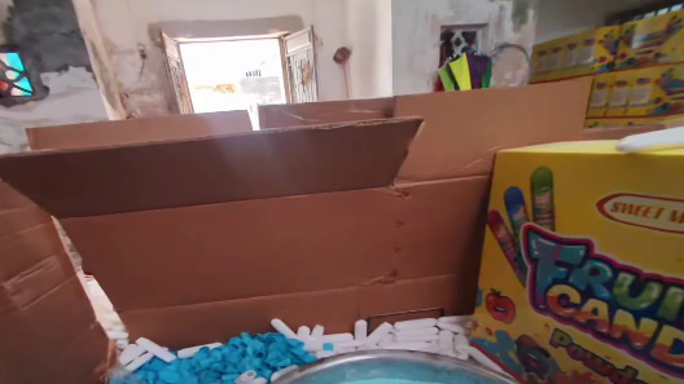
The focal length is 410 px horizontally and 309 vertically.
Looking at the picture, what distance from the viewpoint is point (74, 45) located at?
8.812 feet

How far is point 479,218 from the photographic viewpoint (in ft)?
2.31

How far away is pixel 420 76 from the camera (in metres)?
3.36

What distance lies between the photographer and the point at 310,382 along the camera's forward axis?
0.53m

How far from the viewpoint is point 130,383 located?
0.53m

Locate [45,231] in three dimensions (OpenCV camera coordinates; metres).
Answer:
(-0.439, 0.076, 0.551)

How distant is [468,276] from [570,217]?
0.980 feet

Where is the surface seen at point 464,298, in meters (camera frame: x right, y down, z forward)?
(0.238, 0.281, 0.794)

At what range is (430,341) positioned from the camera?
73.2 centimetres

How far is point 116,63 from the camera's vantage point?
11.663ft

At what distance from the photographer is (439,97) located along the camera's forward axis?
614 millimetres

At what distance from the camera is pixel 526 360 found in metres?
0.60

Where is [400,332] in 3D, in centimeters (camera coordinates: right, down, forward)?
(11.3, 35.7, 73.9)

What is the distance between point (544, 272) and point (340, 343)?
38.7 centimetres

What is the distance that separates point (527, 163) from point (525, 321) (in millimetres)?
294
